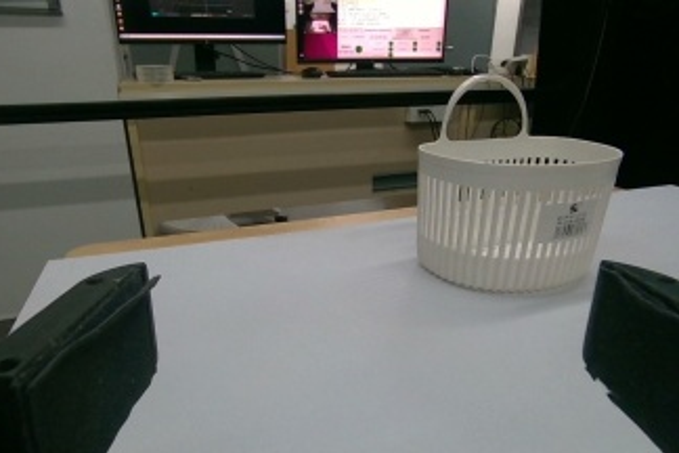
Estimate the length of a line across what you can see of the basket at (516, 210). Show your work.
Physical size ≈ 14.1 cm
Edges: (420, 159), (603, 212)
Apparent size = √((603 − 420)² + (212 − 159)²) = 191 px
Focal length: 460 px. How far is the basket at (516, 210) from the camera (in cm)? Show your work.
Distance = focal length × physical size ÷ apparent size = 460 × 14.1 ÷ 191 = 34.0 cm
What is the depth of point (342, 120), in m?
1.52
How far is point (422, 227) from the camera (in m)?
0.38
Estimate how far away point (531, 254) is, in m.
0.33
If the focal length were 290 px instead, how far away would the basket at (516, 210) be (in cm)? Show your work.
Distance = focal length × physical size ÷ apparent size = 290 × 14.1 ÷ 191 = 21.4 cm
